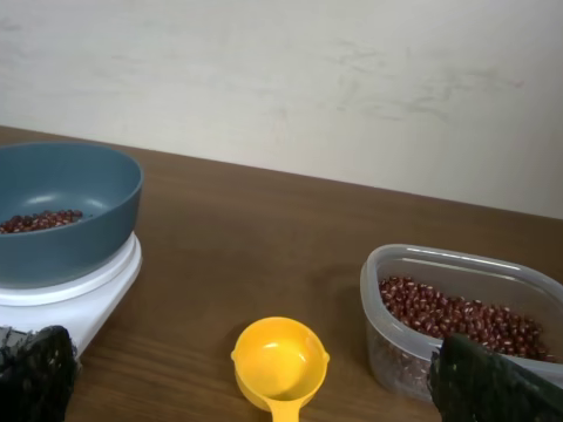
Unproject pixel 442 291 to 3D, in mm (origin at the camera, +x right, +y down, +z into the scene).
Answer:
(139, 69, 337)

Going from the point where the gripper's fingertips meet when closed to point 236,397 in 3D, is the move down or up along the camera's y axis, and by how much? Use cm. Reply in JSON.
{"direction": "down", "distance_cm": 9.8}

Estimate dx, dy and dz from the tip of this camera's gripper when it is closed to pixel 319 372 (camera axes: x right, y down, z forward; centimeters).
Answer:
(3.3, 8.3, 18.4)

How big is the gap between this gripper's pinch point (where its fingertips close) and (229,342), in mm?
231

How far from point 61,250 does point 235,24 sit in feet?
1.370

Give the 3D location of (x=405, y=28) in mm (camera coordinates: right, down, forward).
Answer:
(164, -243, 515)

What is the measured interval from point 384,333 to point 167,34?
516 millimetres

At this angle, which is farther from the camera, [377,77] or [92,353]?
[377,77]

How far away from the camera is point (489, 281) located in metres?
0.331

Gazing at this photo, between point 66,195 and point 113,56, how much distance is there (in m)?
0.313

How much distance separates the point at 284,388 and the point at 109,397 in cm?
12.2

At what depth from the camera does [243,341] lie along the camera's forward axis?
0.942ft

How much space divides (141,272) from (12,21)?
50.6cm

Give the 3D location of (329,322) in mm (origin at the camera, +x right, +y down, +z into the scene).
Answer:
(42, 101, 347)

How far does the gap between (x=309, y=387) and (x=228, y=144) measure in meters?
0.436

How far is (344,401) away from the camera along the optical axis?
27.9 cm

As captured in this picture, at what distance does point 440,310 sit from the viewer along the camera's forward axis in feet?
1.027

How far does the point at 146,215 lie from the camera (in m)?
0.463

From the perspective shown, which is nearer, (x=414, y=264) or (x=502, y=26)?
(x=414, y=264)

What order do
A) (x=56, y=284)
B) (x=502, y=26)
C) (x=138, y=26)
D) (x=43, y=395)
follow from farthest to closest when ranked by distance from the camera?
(x=138, y=26), (x=502, y=26), (x=56, y=284), (x=43, y=395)

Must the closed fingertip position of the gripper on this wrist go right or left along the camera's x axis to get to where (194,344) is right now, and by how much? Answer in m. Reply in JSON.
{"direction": "left", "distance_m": 0.065}

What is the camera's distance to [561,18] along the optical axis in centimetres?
48.9

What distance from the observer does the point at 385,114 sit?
0.570m

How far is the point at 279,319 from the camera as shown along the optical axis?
30.5cm

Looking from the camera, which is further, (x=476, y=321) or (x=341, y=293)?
(x=341, y=293)

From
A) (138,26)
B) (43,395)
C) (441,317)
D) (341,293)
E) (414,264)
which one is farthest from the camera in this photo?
(138,26)

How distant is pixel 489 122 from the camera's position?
556 millimetres
